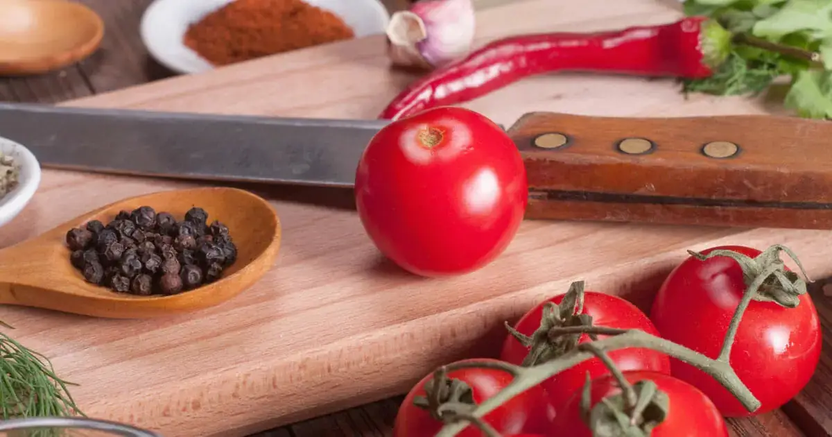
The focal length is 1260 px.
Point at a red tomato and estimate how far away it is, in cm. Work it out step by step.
Position in the image: (756, 342)
Opposite edges: (665, 279), (806, 383)
Apparent span = √((806 − 665)² + (383 − 279)²) = 175 px
Real span ≈ 4.3 cm
Distance from the camera = focal length × real span ÷ apparent span = 1260 × 4.3 ÷ 175 = 31.0 cm
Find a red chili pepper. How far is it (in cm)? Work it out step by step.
Position in the image: (570, 54)
Opposite edges: (378, 116), (728, 37)
Apparent span = √((728 − 378)² + (116 − 37)²) = 359 px
Real span ≈ 11.8 cm
Distance from the camera = focal length × real span ÷ apparent span = 1260 × 11.8 ÷ 359 = 41.4 cm
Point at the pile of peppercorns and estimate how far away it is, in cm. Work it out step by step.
Position in the image: (151, 251)
Opposite edges: (71, 253), (236, 250)
Apparent span = √((236 − 71)² + (253 − 250)²) = 165 px
Real span ≈ 4.3 cm
Distance from the camera = focal length × real span ÷ apparent span = 1260 × 4.3 ÷ 165 = 32.8 cm
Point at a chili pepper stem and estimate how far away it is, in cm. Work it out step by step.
Position in the image: (777, 47)
Opposite edges: (733, 37), (820, 59)
Apparent span = √((820 − 733)² + (59 − 37)²) = 90 px
Real span ≈ 2.9 cm
Distance from the camera = focal length × real span ÷ apparent span = 1260 × 2.9 ÷ 90 = 40.6 cm
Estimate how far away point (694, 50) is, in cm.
40.7
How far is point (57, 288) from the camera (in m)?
0.315
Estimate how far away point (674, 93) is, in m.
0.409
